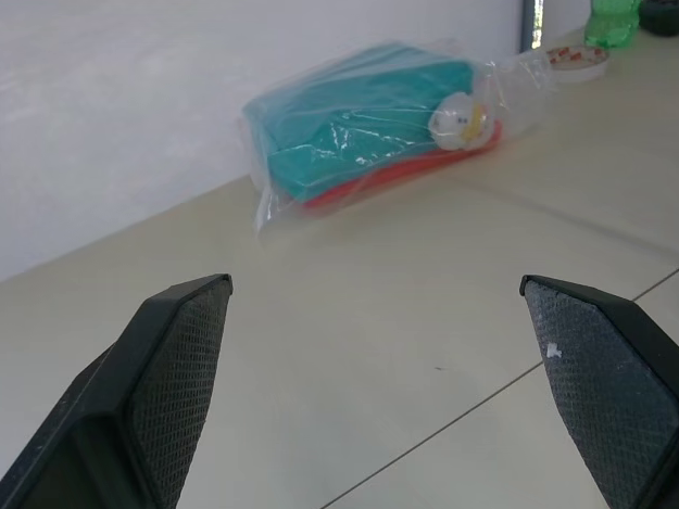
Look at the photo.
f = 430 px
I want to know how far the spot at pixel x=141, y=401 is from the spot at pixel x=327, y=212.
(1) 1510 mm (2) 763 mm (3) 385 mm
(3) 385 mm
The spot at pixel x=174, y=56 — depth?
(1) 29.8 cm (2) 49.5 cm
(2) 49.5 cm
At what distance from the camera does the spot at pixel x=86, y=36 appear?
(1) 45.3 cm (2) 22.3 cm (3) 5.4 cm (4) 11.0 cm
(1) 45.3 cm
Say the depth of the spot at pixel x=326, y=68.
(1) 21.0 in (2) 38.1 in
(1) 21.0 in
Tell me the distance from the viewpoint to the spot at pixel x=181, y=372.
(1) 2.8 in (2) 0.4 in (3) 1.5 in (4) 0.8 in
(1) 2.8 in
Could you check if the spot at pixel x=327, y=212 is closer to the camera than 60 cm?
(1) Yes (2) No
(1) Yes
